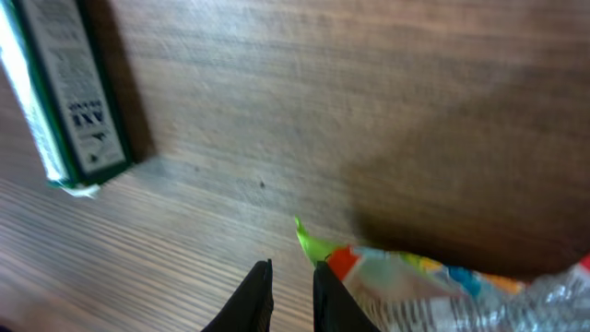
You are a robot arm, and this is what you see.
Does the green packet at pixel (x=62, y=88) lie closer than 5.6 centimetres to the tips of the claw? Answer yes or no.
No.
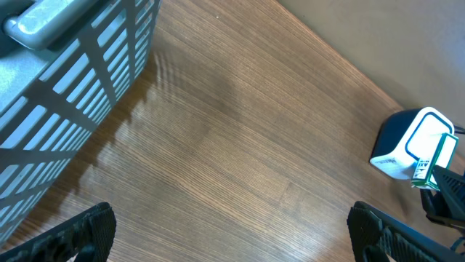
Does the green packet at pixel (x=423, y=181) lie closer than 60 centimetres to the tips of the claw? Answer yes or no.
Yes.
